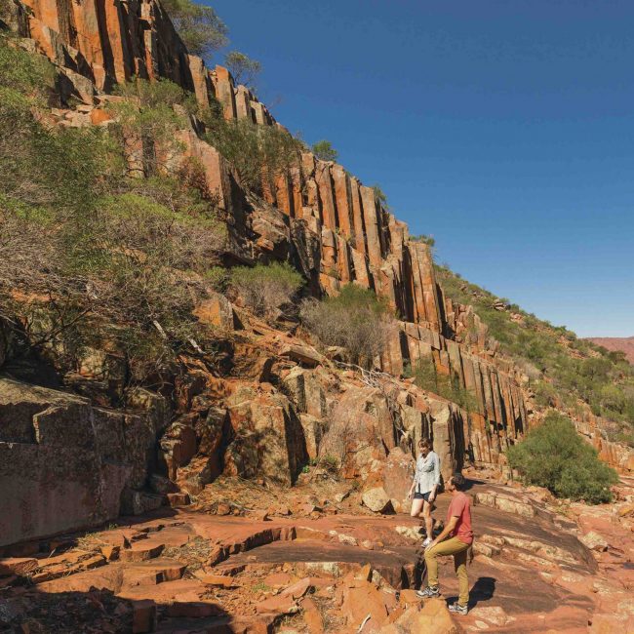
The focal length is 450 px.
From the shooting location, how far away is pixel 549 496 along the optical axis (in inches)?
707

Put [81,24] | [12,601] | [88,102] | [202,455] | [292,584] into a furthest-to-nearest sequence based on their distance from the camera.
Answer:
1. [81,24]
2. [88,102]
3. [202,455]
4. [292,584]
5. [12,601]

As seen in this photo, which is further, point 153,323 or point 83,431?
point 153,323

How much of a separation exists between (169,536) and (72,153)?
35.1 ft

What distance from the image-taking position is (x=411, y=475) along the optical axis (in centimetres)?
1005

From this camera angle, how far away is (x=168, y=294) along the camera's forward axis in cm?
971

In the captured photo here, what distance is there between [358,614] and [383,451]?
20.4 feet

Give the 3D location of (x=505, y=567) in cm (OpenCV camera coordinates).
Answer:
(326, 433, 784)

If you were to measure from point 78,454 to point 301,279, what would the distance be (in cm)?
1759

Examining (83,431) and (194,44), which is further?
(194,44)

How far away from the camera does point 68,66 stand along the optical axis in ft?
80.1

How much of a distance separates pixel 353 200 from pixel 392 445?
92.7ft

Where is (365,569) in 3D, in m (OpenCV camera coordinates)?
(0.58, 3.03, 5.45)

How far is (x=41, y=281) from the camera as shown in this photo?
7.55m

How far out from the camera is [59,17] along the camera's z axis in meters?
25.9

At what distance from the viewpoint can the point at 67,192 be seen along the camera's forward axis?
10414 millimetres

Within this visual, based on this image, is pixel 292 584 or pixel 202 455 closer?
pixel 292 584

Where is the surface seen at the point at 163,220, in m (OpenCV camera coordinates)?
(-4.45, -2.78, 13.12)

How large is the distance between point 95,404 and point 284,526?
384 centimetres

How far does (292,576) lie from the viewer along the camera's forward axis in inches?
208

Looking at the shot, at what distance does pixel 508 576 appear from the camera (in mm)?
7449

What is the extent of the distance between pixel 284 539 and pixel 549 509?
12156mm

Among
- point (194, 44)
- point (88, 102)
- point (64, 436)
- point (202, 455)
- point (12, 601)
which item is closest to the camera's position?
point (12, 601)
